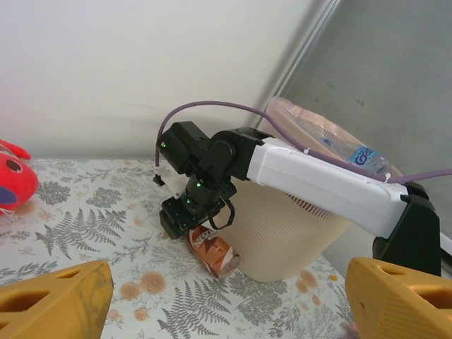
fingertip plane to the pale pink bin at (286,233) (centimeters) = 32.6
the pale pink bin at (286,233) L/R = right
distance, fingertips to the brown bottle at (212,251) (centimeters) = 42.8
